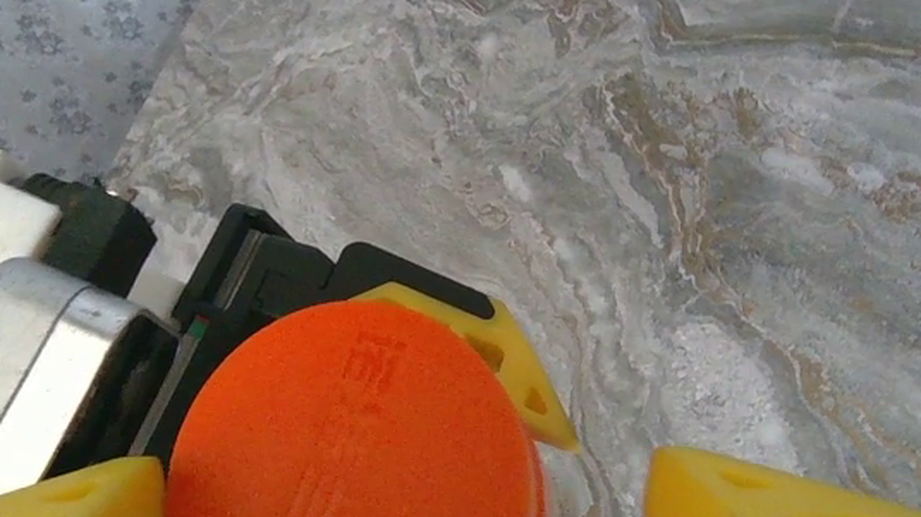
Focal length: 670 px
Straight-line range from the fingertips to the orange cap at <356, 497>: 1.0 cm.
